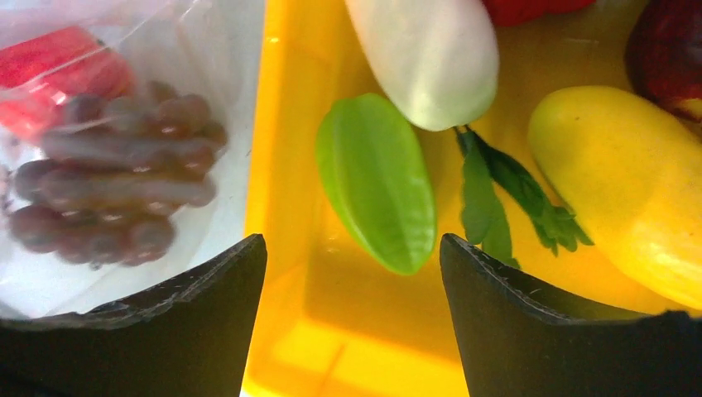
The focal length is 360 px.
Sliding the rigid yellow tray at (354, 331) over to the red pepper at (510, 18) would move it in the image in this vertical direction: up.
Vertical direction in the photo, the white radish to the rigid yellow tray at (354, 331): down.
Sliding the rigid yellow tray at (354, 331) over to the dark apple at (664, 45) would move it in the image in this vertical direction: up.
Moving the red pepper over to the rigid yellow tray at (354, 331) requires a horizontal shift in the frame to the left.
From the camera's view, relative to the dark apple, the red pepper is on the left.
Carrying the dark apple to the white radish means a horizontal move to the left in the frame.
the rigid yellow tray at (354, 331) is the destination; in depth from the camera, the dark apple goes farther
